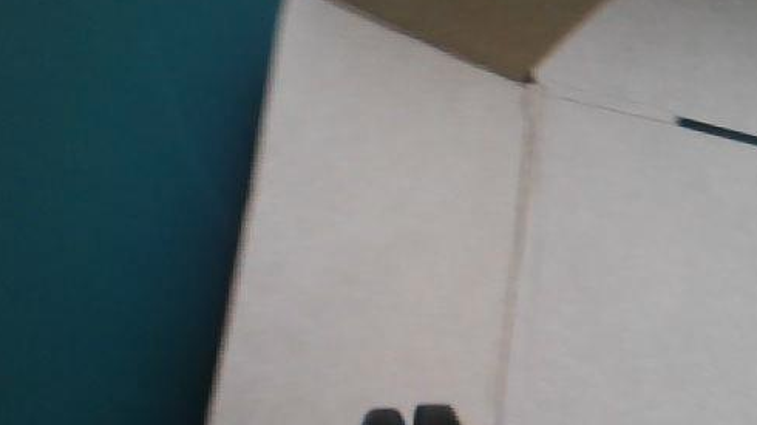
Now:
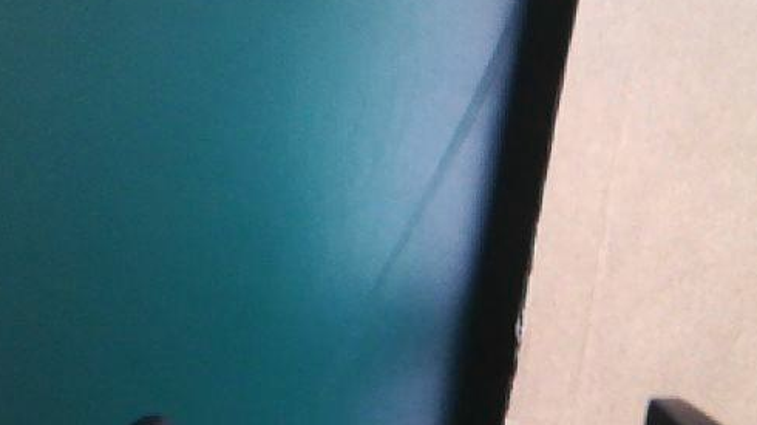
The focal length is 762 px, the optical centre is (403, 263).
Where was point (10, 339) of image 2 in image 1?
out of view
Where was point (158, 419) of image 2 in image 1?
on the gripper
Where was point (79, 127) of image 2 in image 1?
out of view
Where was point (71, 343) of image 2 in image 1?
out of view
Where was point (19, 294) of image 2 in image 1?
out of view
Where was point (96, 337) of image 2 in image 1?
out of view
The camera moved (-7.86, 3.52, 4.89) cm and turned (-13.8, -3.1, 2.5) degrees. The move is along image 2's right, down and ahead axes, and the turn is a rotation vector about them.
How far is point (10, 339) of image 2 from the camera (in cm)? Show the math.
In image 1: out of view, so can't triangulate
Estimated depth ≈ 19.2 cm
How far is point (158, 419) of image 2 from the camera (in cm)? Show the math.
In image 1: it moves with the camera, so can't triangulate
Estimated depth ≈ 11.3 cm
